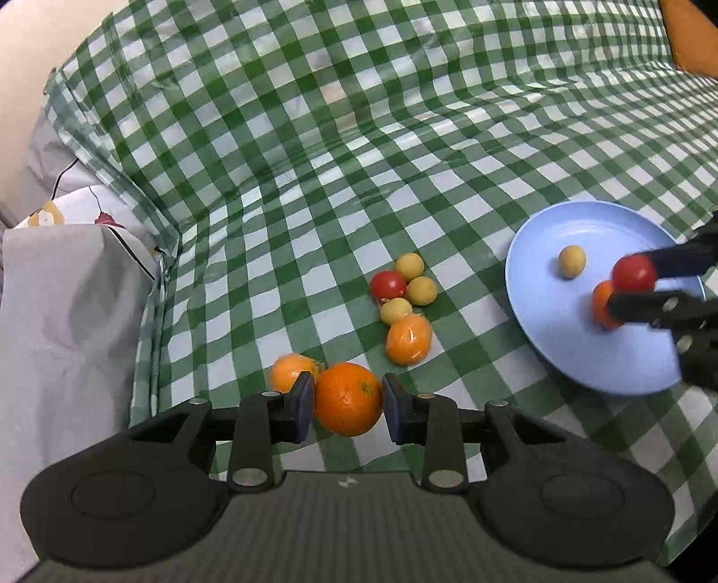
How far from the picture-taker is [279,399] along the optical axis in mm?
108

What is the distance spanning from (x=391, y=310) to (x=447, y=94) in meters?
0.448

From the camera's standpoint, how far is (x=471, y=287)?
0.293 meters

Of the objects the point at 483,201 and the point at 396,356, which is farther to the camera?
the point at 483,201

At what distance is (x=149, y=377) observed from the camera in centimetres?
31.6

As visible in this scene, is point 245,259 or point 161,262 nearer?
point 245,259

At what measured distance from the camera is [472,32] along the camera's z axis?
41.5 centimetres

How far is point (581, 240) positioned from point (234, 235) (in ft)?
1.435

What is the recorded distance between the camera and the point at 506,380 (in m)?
0.228

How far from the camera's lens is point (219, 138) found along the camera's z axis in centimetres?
45.2

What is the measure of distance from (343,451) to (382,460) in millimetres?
31

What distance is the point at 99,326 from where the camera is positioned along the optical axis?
296mm

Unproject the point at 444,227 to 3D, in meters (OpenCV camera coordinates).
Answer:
(0.101, -0.076, 0.342)

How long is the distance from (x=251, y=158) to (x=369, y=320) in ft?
1.150

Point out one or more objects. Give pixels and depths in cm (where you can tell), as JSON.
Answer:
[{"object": "big orange", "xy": [348, 398], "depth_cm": 14.9}, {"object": "orange fruit", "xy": [601, 305]}, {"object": "small yellow fruit", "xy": [572, 261], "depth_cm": 24.1}]

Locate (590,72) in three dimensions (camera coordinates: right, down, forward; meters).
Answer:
(0.523, -0.490, 0.449)

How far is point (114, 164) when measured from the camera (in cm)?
39.7

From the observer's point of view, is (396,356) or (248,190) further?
(248,190)
